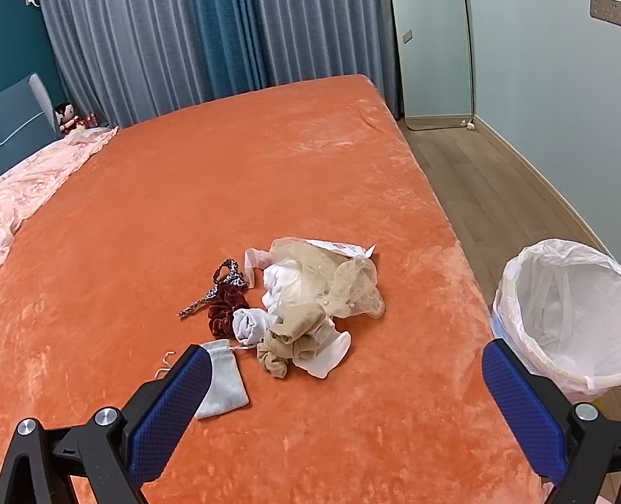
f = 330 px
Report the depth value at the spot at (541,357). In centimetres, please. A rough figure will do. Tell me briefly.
The camera is separated from the spot at (541,357) by 29 centimetres.

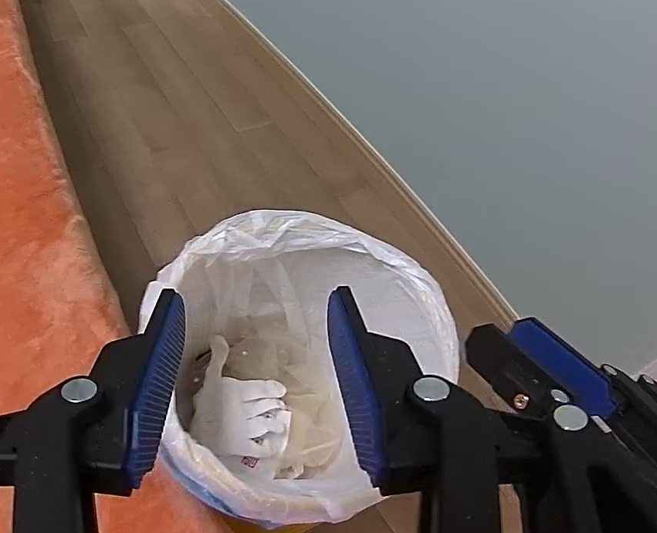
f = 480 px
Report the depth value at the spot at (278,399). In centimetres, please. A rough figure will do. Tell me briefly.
The camera is separated from the spot at (278,399) by 50 centimetres.

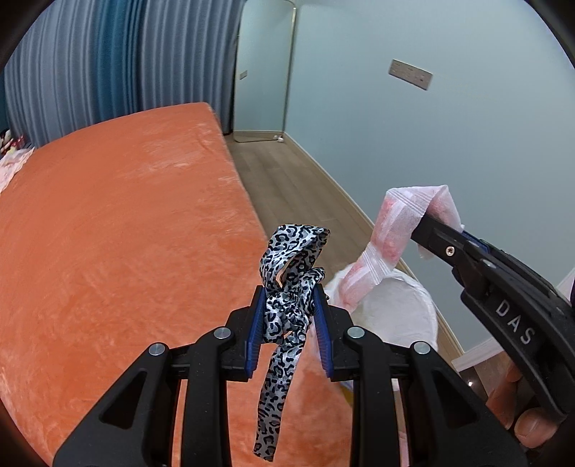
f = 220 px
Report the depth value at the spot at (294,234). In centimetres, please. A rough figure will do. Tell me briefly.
The camera is separated from the spot at (294,234) by 12 centimetres.

